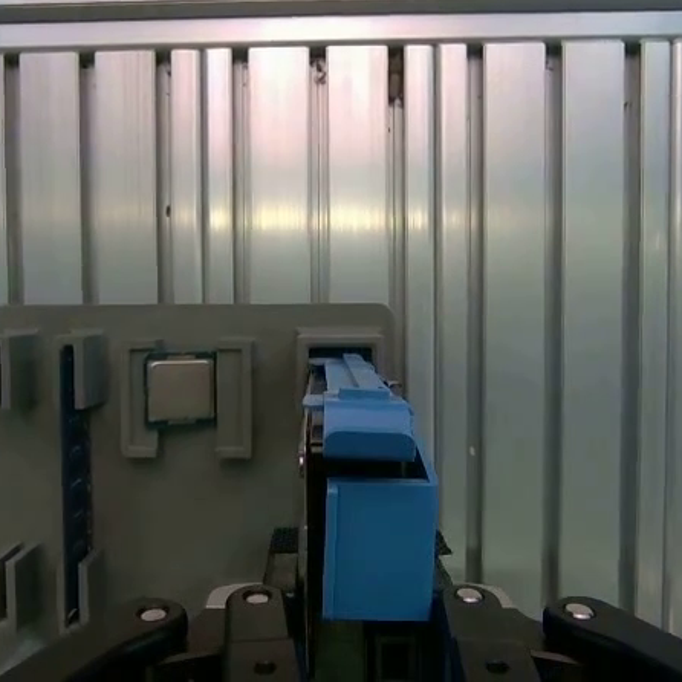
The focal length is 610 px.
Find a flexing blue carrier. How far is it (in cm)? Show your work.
Position in the image: (379, 548)
Edges: (326, 492), (436, 483)
Size in pixels = √((436 − 326)² + (492 − 483)²) = 110 px
Real size ≈ 2.1 cm
Depth = focal length × real size ÷ size in pixels = 610 × 2.1 ÷ 110 = 11.6 cm
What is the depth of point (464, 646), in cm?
9.6
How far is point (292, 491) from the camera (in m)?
0.307
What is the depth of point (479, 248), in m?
0.315
